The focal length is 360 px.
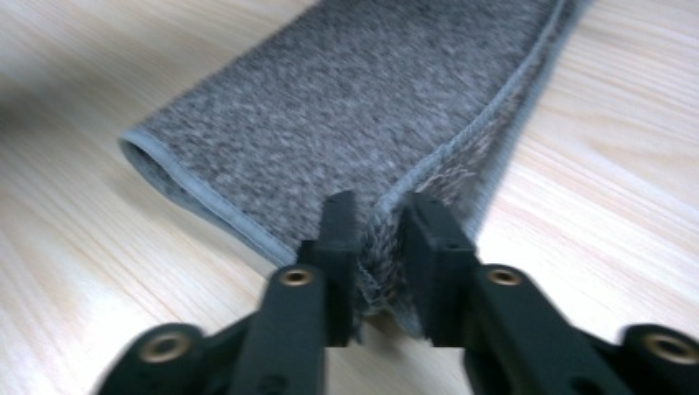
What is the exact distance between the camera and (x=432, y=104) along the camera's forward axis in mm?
176

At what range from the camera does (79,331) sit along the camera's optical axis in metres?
0.116

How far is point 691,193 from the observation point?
0.153 metres

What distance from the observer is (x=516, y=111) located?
0.176 metres

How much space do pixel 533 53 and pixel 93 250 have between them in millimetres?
232

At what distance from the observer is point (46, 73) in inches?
7.13

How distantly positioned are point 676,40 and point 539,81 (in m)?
0.102

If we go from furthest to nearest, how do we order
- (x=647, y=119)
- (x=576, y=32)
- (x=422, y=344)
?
(x=576, y=32) > (x=647, y=119) > (x=422, y=344)

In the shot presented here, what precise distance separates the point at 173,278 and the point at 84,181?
6.3 cm

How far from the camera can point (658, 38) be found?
0.699ft

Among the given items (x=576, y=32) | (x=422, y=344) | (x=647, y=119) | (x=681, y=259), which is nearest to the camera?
(x=422, y=344)

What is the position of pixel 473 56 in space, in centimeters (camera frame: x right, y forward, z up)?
(7.0, 19.9, 7.9)

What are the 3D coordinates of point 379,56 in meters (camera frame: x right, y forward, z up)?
(0.018, 0.196, 0.078)

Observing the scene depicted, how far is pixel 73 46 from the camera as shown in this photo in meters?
0.193

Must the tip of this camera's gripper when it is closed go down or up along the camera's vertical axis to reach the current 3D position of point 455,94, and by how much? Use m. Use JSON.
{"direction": "up", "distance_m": 0.061}

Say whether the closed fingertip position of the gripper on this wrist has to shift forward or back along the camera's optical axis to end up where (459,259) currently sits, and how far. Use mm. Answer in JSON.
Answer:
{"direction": "back", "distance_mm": 40}

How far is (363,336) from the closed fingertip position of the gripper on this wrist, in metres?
0.036

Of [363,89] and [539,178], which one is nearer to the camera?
[539,178]

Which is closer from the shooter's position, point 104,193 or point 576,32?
point 104,193

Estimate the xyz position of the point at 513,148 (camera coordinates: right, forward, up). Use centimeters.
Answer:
(7.6, 16.3, 2.3)

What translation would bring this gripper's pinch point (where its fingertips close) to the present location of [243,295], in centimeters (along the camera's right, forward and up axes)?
(-4.5, 1.2, -2.5)

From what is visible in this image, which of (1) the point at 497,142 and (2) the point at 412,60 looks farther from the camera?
(2) the point at 412,60

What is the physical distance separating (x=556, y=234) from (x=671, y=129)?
9.6 centimetres

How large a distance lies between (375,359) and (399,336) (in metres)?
0.011

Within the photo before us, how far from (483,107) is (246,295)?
138mm

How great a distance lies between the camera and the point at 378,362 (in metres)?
0.114

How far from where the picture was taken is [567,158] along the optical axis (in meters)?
0.161
